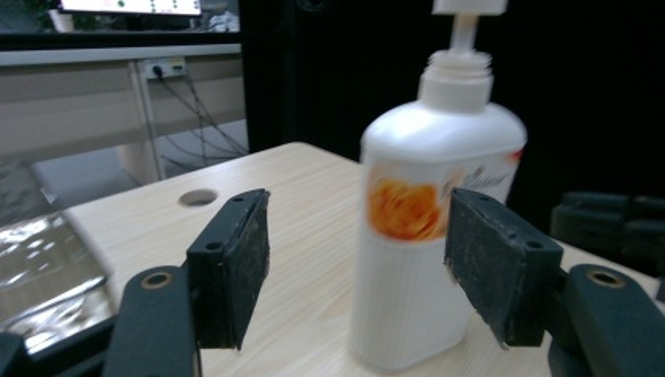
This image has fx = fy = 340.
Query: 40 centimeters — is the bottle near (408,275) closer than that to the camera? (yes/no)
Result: yes
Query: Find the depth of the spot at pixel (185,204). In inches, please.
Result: 17.3 inches
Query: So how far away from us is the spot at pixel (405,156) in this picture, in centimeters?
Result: 17.0 centimeters
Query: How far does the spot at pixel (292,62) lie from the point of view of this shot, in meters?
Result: 1.354 meters
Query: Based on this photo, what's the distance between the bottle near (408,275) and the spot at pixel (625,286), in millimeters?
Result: 144 millimeters
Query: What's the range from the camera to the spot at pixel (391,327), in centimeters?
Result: 22.6 centimeters
